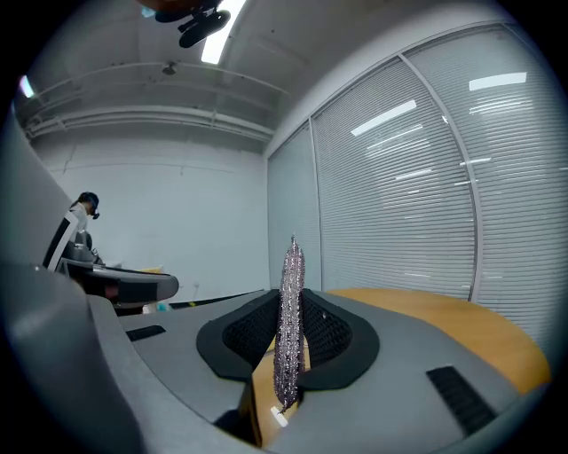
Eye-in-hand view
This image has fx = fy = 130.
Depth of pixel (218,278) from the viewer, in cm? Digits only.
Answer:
180.2
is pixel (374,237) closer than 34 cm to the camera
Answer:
Nope.
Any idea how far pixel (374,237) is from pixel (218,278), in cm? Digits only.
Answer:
203.7
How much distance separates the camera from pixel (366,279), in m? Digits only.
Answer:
0.789
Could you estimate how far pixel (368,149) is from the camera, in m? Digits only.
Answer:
0.759
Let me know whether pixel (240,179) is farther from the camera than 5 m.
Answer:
Nope.
